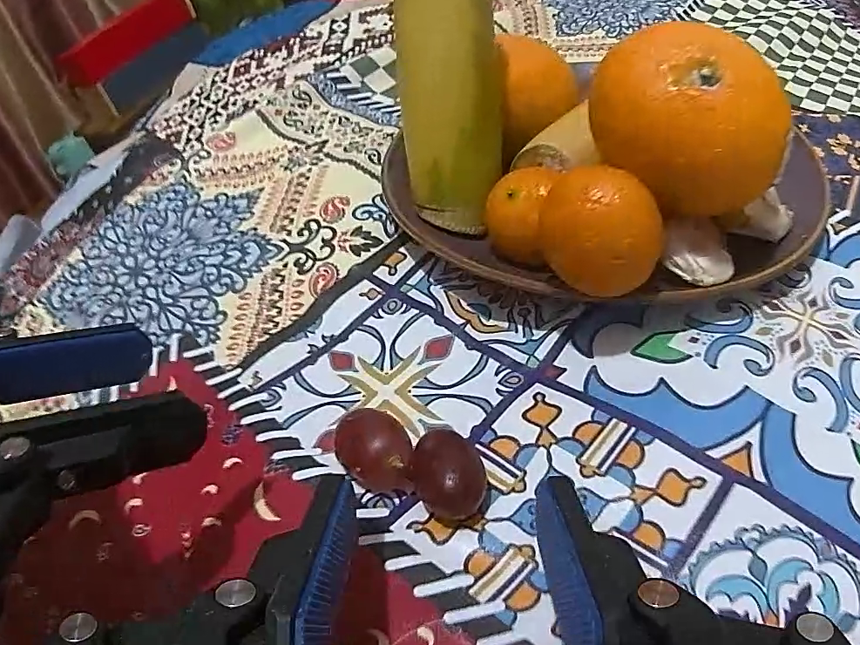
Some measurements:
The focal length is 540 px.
### Is a leftward sweep from the image centre the one that risks meeting the brown plate at (x=802, y=186)?
Options: yes | no
no

### If the camera panned right, would the brown plate at (x=802, y=186)'s distance from the centre of the view grow?
Options: yes | no
no

